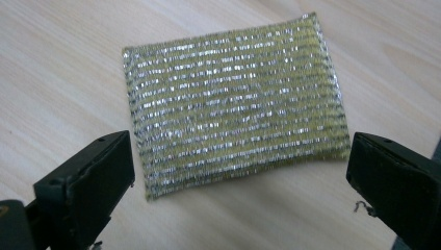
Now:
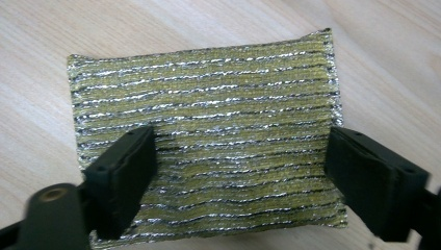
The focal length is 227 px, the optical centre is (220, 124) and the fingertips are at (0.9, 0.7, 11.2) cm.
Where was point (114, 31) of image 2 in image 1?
[140, 32]
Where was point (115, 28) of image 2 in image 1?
[141, 29]
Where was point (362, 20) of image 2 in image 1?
[329, 20]
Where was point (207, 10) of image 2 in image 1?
[212, 16]
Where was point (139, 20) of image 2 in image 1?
[160, 23]
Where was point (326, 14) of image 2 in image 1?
[299, 12]
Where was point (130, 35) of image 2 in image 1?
[152, 34]
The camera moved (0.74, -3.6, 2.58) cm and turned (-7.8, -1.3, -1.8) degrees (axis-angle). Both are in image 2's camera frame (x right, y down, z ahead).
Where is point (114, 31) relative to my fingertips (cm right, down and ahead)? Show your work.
Same point in image 1: (140, 32)
Lens distortion: small
Corrected for the turn = (140, 32) rotated by (7.8, 1.3, 1.8) degrees = (144, -8)
Disparity in y = -8 - 31 = -39 px
Pixels from centre = -8 - 124 = -132 px
Depth = (focal length × move down - pixels from centre × move ahead) / disparity = (227 × (-3.6) - (-132) × 2.58) / (-39) = (-817.2 - (-340.56)) / (-39) = -476.64 / (-39) = 12.2 cm
Right of the camera = (x - centre x) × depth / focal length = (114 - 220) × 12.2 / 227 = -5.7 cm
Down from the camera = (y - centre y) × depth / focal length = (31 - 124) × 12.2 / 227 = -5.0 cm
From the fingertips = (right, down, depth) - fingertips = (-5.7, -5.0, 12.2) - (0.9, 0.7, 11.2) = (-6.6, -5.7, 1.0) cm
If I closed now, would that point be between the fingertips? no
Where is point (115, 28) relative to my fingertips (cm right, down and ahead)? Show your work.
Same point in image 1: (141, 29)
Lens distortion: small
Corrected for the turn = (141, 29) rotated by (7.8, 1.3, 1.8) degrees = (145, -11)
Disparity in y = -11 - 28 = -39 px
Pixels from centre = -11 - 124 = -135 px
Depth = (focal length × move down - pixels from centre × move ahead) / disparity = (227 × (-3.6) - (-135) × 2.58) / (-39) = (-817.2 - (-348.3)) / (-39) = -468.9 / (-39) = 12.0 cm
Right of the camera = (x - centre x) × depth / focal length = (115 - 220) × 12.0 / 227 = -5.6 cm
Down from the camera = (y - centre y) × depth / focal length = (28 - 124) × 12.0 / 227 = -5.1 cm
From the fingertips = (right, down, depth) - fingertips = (-5.6, -5.1, 12.0) - (0.9, 0.7, 11.2) = (-6.5, -5.8, 0.8) cm
If I closed now, would that point be between the fingertips? no
